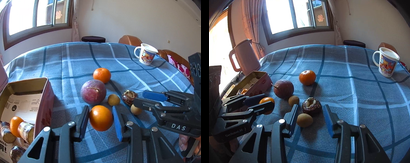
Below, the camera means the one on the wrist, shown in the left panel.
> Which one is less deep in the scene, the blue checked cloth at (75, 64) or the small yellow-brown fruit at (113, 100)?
The small yellow-brown fruit
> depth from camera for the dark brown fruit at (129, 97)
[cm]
17.3 cm
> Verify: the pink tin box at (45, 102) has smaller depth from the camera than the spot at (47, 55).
Yes
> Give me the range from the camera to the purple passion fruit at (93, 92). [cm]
14.2 cm
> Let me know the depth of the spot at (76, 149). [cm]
9.3 cm
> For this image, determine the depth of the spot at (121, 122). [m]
0.078 m
